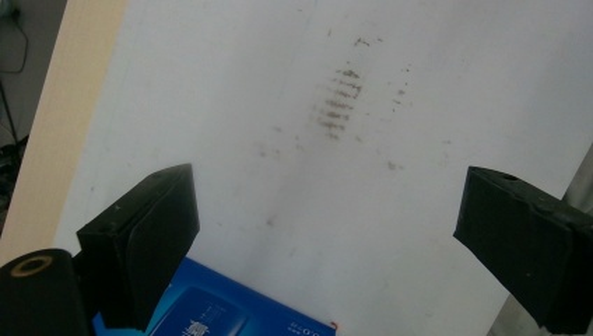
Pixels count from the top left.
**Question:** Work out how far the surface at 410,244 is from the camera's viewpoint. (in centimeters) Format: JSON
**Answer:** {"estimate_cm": 31.8}

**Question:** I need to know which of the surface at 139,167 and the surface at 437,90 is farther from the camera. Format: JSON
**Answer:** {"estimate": "surface at 139,167"}

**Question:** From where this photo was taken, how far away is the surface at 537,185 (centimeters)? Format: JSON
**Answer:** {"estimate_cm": 29.7}

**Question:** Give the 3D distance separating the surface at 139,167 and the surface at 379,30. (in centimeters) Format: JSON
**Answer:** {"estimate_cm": 30.6}

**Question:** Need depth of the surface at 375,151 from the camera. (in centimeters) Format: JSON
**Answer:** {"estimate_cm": 31.6}

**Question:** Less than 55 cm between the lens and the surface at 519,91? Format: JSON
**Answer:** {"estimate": true}

